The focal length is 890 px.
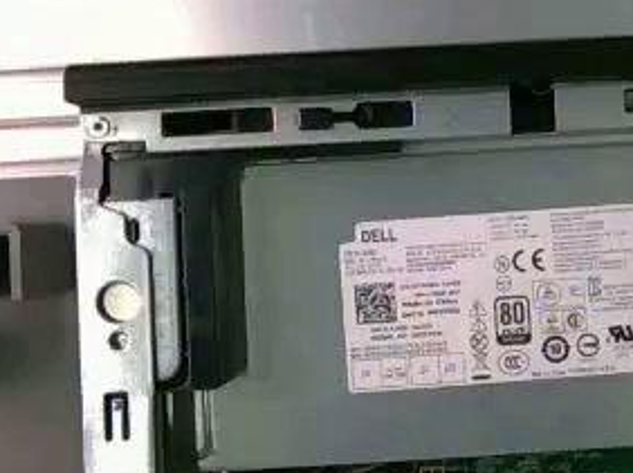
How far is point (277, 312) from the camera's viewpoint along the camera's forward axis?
0.227 meters

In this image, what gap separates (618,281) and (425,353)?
0.052 m

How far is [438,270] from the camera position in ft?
0.726

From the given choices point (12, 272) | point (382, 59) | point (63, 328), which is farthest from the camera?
point (63, 328)

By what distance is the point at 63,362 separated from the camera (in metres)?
0.397

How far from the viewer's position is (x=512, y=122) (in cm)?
20.9

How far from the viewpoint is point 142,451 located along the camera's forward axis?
8.57 inches

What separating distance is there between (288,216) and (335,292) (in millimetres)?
22

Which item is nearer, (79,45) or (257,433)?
(257,433)

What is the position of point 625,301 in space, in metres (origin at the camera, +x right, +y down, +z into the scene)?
(0.077, 0.017, 0.215)

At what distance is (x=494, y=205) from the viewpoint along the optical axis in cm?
21.9

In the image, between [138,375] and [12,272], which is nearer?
[138,375]

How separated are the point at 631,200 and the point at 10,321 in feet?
0.920

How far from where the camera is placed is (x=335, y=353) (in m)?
0.225

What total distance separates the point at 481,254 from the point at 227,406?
0.241 feet

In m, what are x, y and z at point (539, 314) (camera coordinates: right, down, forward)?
(0.056, 0.020, 0.218)

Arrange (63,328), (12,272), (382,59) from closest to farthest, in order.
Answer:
(382,59)
(12,272)
(63,328)

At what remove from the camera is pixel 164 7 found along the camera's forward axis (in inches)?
15.46

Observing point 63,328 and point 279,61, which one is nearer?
point 279,61

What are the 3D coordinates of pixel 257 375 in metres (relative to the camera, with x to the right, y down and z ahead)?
(-0.014, 0.034, 0.228)

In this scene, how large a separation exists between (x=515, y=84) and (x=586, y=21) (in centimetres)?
18.3

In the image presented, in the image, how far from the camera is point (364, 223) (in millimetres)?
224

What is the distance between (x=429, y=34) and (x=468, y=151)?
173 mm
